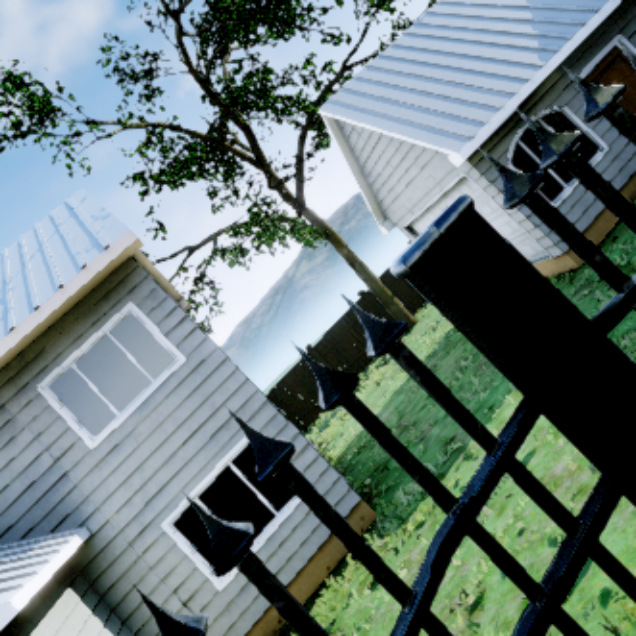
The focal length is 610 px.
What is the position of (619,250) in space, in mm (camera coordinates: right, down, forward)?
(5554, -1310, 11179)

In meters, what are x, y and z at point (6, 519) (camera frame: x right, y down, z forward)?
(-4.81, 2.97, 10.41)

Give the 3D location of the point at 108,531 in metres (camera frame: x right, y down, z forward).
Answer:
(-3.29, 3.19, 10.58)

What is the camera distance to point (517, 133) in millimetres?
12238

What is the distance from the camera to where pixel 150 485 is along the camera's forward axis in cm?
1069

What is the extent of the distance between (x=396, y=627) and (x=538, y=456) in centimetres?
704

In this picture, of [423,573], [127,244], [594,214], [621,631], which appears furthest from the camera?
[594,214]

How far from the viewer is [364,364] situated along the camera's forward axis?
25.1m

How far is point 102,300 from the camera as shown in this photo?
1079cm

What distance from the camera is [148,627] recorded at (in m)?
10.6

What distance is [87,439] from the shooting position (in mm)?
10614

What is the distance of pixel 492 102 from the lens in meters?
11.9

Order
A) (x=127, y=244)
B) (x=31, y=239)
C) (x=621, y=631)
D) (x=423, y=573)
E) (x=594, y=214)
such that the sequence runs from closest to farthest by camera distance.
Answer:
1. (x=423, y=573)
2. (x=621, y=631)
3. (x=127, y=244)
4. (x=594, y=214)
5. (x=31, y=239)

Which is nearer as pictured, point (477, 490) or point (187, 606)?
point (477, 490)

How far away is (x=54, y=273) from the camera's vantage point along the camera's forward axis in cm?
1082

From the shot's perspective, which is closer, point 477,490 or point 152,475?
point 477,490

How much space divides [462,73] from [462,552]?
9.77 m

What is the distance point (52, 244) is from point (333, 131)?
7229 millimetres

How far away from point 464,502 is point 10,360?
10.4m

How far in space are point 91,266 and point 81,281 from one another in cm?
28

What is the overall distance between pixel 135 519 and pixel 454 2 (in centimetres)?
1394

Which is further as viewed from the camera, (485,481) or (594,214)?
(594,214)

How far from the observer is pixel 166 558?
10.7m
